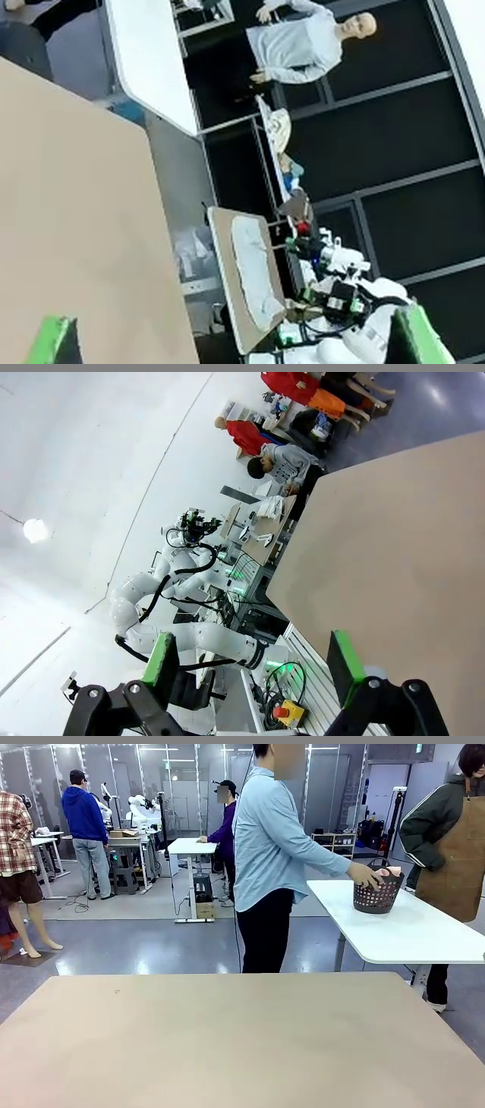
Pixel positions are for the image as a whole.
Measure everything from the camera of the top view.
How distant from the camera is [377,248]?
4.818 meters

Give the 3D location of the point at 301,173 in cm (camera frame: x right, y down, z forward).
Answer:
(52.9, -8.3, 503.3)

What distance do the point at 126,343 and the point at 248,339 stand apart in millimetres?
1366

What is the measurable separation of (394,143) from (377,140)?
15.5cm

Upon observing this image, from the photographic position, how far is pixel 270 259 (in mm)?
2969

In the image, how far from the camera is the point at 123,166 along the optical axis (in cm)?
112.1

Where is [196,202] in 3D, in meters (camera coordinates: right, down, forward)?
(-0.391, 0.170, 4.717)

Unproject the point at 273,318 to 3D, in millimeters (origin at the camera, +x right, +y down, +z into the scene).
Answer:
(150, 661, 2668)

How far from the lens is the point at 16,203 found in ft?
2.377

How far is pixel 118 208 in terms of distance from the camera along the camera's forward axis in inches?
41.43

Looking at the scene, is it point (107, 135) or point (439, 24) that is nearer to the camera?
point (107, 135)

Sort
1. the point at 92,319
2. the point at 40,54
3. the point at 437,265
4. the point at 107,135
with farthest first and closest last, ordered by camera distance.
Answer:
the point at 437,265 → the point at 40,54 → the point at 107,135 → the point at 92,319

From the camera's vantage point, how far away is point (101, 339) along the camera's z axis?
85.4cm

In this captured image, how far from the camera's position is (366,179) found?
488.3cm

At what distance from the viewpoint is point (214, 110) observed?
4.672 metres

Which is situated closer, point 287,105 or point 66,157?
point 66,157

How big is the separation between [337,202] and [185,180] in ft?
4.469

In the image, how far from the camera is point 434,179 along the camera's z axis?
15.551ft

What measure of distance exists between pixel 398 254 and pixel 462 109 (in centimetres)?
141.2

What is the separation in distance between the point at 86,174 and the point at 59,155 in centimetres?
8.5

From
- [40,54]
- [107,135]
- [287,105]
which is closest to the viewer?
[107,135]

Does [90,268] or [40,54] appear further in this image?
[40,54]

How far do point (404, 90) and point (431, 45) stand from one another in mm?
492
